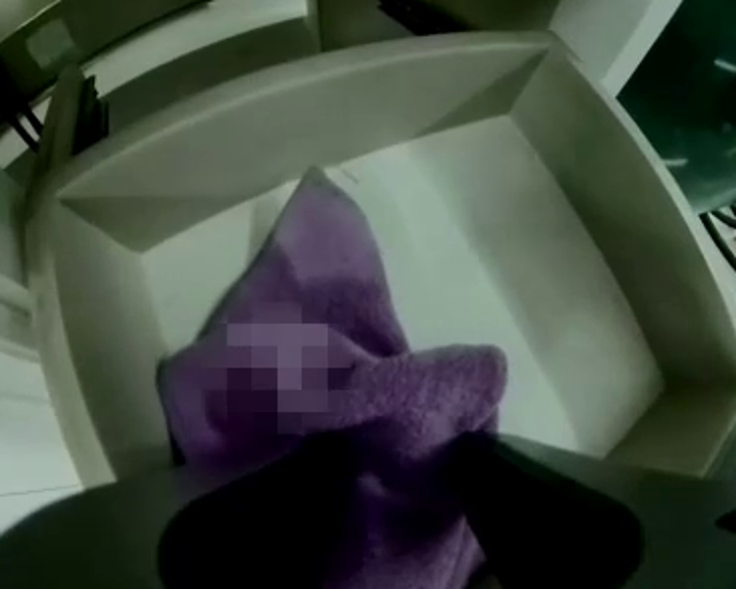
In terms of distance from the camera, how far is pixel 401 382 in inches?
3.87

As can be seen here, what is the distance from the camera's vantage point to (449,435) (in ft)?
0.306

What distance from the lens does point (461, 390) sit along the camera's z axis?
3.75 inches

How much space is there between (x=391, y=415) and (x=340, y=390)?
0.019 m

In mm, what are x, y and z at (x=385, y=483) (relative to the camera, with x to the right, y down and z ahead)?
(4, 66, 96)

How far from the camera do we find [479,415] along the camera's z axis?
93 millimetres

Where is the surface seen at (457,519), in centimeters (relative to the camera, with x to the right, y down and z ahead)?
(3.0, 8.1, 9.1)

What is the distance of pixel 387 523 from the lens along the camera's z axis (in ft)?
0.301

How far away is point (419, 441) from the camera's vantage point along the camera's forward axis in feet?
0.307

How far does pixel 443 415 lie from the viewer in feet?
0.309

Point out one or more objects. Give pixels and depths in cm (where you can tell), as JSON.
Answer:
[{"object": "purple towel", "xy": [344, 399], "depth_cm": 10.1}, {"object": "open white drawer", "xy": [576, 258]}]

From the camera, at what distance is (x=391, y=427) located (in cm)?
9.6
